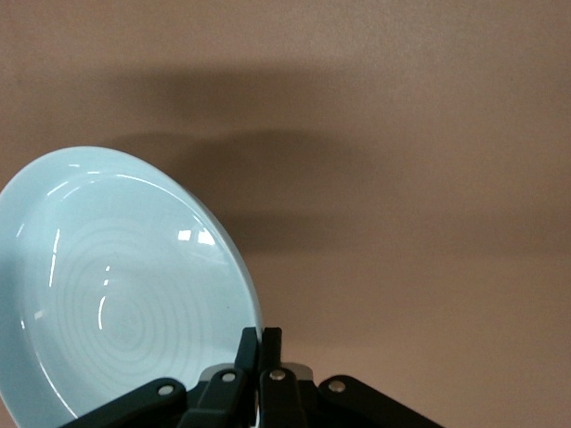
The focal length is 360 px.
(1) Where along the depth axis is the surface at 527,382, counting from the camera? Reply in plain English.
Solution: The surface at 527,382 sits about 31.9cm away.
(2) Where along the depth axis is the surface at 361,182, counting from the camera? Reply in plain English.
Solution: The surface at 361,182 sits about 25.7cm away.
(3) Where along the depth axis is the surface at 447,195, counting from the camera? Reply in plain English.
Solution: The surface at 447,195 sits about 25.8cm away.
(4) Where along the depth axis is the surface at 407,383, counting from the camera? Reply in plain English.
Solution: The surface at 407,383 sits about 32.7cm away.
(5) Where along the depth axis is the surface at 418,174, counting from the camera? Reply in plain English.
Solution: The surface at 418,174 sits about 25.3cm away.
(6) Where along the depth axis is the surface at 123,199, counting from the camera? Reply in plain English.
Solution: The surface at 123,199 sits about 16.0cm away.
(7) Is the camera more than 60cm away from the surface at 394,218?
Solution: No
